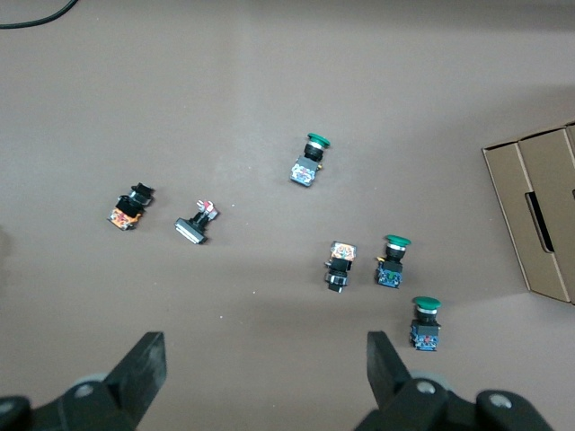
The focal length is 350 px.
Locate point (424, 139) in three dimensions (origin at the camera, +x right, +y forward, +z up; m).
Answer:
(0.217, 0.557, 0.124)

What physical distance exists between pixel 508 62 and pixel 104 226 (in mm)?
707

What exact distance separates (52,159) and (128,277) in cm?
23.1

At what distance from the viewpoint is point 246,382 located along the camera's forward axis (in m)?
0.570

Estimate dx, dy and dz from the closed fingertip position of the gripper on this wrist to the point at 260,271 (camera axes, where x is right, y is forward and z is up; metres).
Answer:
(-0.036, 0.402, -0.029)

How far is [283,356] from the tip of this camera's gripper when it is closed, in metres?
0.437

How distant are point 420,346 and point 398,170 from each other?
0.281 m

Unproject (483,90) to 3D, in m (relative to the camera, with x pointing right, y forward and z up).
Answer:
(0.312, 0.554, 0.204)

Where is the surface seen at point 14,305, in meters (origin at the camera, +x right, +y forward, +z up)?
(-0.458, 0.573, -0.148)

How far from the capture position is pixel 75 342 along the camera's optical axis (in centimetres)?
57.3

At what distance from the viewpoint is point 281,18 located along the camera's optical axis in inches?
21.94

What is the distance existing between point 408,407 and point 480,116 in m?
0.578

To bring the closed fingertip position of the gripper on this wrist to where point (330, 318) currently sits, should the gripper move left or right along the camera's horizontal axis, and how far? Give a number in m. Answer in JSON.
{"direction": "right", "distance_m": 0.076}

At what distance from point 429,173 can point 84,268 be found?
58.4cm

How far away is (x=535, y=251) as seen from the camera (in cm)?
51.3

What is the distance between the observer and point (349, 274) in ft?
1.848

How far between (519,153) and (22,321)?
2.669 feet

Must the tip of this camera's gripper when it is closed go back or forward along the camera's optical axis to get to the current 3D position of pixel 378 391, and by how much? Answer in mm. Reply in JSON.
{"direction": "back", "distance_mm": 30}

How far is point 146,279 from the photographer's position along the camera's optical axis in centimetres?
56.9

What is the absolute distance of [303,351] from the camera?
56.7 cm

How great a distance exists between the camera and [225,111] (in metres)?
0.562

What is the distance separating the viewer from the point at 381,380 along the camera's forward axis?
0.128 metres
